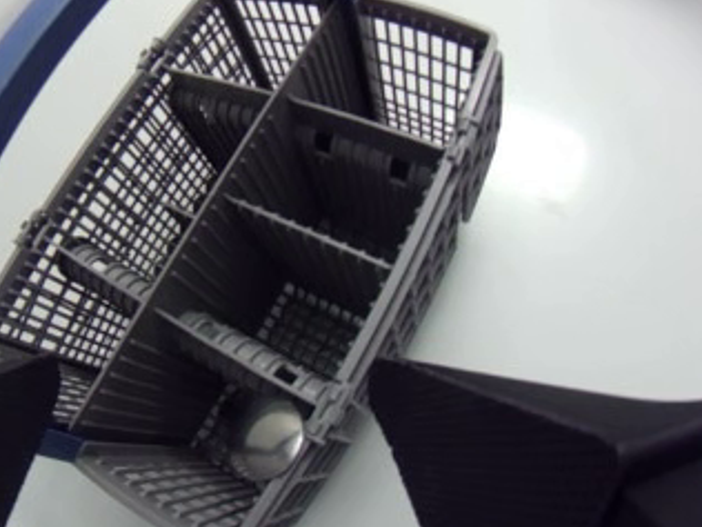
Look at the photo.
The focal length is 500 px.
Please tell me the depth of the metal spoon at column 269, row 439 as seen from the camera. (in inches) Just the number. 6.0
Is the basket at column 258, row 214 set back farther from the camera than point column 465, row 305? no
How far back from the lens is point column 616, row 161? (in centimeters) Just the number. 28.9
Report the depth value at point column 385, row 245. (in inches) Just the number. 10.8
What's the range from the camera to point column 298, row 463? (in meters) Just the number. 0.144
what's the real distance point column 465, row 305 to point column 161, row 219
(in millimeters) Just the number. 173
